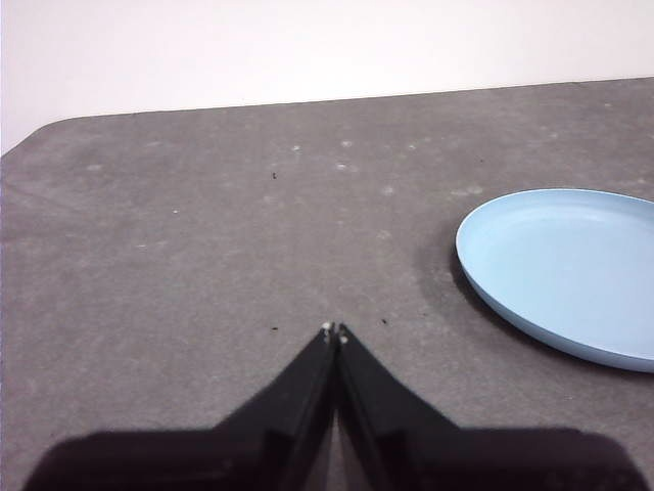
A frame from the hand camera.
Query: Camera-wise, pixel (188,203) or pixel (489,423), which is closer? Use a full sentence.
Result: Of pixel (188,203) and pixel (489,423), the lower depth value goes to pixel (489,423).
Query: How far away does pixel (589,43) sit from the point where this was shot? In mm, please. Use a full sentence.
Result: The range from the camera to pixel (589,43) is 740mm.
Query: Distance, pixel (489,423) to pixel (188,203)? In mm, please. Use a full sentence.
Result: The actual distance between pixel (489,423) and pixel (188,203) is close to 338mm.
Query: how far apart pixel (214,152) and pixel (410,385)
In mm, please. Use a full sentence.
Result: The distance of pixel (214,152) from pixel (410,385) is about 405mm.
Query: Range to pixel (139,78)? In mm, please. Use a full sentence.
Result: The distance between the lens and pixel (139,78) is 685mm.
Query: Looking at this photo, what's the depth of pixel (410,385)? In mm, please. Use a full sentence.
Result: By my estimate, pixel (410,385) is 262mm from the camera.
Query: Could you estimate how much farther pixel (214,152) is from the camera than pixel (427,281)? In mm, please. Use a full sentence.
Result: Depth-wise, pixel (214,152) exceeds pixel (427,281) by 224mm.
